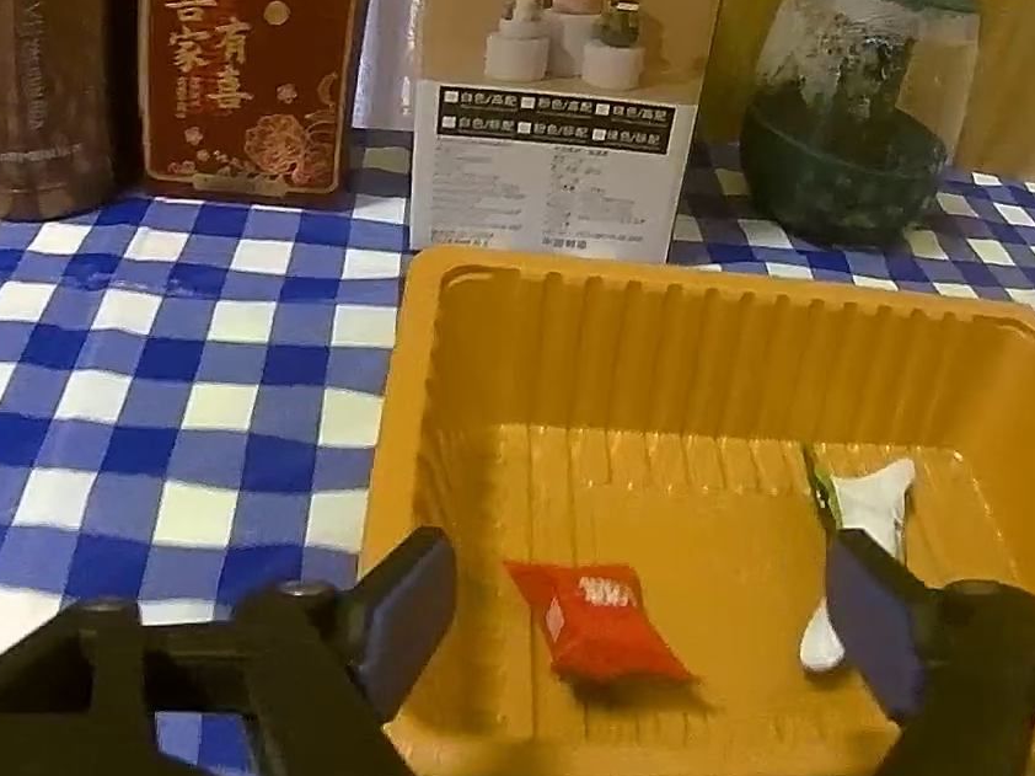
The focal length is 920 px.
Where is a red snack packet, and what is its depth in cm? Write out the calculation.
Location: (600, 620)
Endpoints: (547, 648), (643, 603)
Size in the image = √((643 − 547)² + (648 − 603)²) = 106 px
Real size ≈ 3.2 cm
Depth = focal length × real size ÷ size in the image = 920 × 3.2 ÷ 106 = 27.8 cm
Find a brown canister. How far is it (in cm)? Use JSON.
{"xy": [36, 83], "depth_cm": 36.1}
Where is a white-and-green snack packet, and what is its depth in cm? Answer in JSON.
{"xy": [859, 502], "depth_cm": 33.6}
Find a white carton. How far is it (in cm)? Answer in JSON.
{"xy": [573, 60], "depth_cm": 40.7}
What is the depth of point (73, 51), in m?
0.37
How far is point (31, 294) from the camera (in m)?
0.35
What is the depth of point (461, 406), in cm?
34.4
